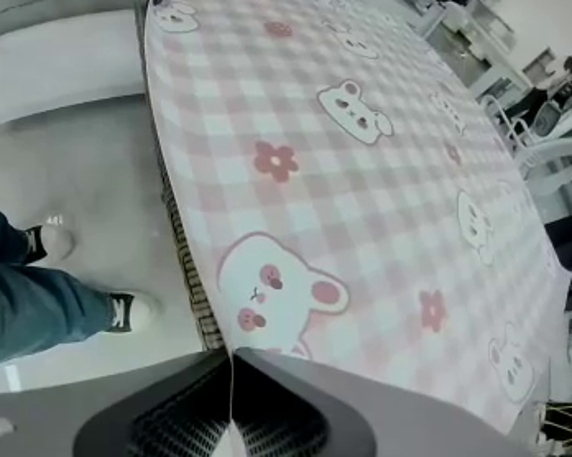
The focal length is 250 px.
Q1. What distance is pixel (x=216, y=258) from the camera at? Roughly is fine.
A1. 14cm

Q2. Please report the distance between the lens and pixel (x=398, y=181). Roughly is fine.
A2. 22cm

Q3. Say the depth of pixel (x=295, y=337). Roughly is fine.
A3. 13cm

